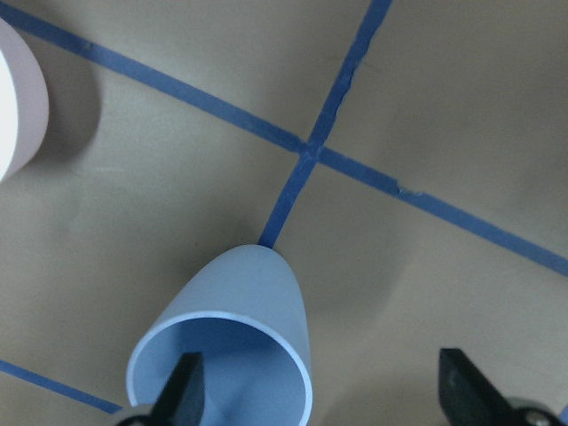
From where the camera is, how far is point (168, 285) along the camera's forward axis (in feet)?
0.901

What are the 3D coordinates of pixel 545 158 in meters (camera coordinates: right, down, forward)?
(0.148, -0.032, 0.234)

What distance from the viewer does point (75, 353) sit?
29.7cm

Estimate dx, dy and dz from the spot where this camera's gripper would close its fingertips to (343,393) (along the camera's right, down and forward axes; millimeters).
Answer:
(28, 70, 132)

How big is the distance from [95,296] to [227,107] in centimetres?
15.9

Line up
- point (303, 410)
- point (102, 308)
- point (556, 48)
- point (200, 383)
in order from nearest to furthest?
1. point (200, 383)
2. point (303, 410)
3. point (556, 48)
4. point (102, 308)

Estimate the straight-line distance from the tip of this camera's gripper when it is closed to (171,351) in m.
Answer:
0.084

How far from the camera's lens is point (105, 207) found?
260mm

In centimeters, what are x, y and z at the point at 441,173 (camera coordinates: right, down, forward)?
(9.1, -2.4, 24.0)

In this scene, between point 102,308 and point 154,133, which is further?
point 102,308

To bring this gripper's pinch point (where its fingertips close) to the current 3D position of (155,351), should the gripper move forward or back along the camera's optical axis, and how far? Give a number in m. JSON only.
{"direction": "forward", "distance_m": 0.028}

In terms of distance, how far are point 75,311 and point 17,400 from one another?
3.96 inches

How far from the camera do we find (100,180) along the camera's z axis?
255 millimetres

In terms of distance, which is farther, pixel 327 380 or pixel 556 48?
pixel 327 380

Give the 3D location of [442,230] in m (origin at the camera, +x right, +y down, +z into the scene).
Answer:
(0.095, 0.010, 0.251)

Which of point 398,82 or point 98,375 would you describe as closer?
point 398,82

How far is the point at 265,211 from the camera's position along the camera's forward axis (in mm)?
255

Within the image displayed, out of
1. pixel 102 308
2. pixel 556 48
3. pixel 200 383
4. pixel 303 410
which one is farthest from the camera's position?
pixel 102 308

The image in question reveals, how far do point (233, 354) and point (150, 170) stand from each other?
121 millimetres

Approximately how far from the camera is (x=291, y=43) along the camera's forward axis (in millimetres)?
224

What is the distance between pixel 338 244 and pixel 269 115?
8.9 cm

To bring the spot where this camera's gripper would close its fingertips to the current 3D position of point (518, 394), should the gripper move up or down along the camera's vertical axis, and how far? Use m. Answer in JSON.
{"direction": "down", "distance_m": 0.067}

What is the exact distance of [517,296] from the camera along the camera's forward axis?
26.1 cm

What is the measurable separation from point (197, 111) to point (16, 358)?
230mm

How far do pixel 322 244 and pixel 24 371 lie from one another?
243mm

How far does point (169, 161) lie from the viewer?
0.248m

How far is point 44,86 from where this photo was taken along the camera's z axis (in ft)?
0.741
